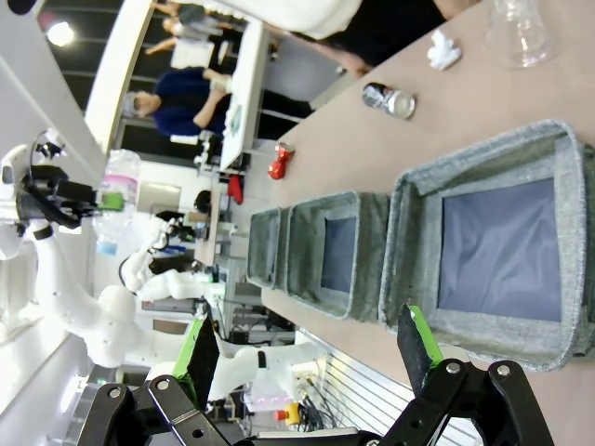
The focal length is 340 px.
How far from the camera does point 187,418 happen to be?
8.6cm

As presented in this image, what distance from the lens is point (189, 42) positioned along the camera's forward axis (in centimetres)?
472.2

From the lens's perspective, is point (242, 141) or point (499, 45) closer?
point (499, 45)

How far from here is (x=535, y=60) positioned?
0.30m

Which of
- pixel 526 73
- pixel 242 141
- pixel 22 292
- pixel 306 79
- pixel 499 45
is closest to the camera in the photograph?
pixel 526 73

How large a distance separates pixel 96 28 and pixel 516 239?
6.98 metres

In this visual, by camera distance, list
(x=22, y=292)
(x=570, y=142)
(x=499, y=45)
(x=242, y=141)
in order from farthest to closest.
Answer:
(x=22, y=292) > (x=242, y=141) > (x=499, y=45) > (x=570, y=142)

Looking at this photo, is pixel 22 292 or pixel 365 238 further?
pixel 22 292

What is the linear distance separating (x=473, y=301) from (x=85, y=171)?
5193mm

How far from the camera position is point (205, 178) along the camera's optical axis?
19.548 ft

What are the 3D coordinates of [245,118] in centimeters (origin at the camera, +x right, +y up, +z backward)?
(-29.2, 68.3, -193.4)

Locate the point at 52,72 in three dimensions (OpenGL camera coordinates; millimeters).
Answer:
(-2328, 1540, -2401)

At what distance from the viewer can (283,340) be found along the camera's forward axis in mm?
2588

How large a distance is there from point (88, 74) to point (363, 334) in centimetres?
645.3

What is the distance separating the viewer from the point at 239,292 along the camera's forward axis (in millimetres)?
2353

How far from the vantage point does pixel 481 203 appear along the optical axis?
0.39m

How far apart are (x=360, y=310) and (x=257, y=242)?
63.4cm

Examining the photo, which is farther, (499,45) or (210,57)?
(210,57)

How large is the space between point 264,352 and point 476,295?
763mm

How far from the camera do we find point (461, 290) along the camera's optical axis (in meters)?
0.41

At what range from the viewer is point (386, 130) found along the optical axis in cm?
61.3

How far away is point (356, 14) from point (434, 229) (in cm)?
49.4

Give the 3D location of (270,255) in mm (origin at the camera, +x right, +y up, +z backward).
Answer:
(-82, -75, -1121)
